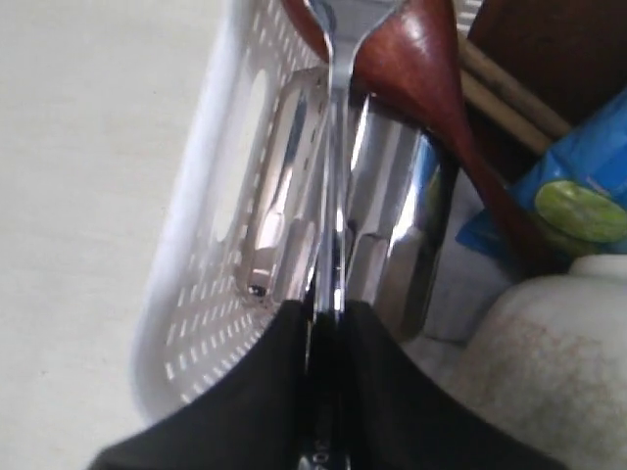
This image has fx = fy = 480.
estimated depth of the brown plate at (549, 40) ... 12.8 centimetres
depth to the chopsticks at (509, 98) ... 14.5 centimetres
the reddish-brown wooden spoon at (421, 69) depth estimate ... 12.6 centimetres
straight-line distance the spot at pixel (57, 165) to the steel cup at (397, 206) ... 15.4 centimetres
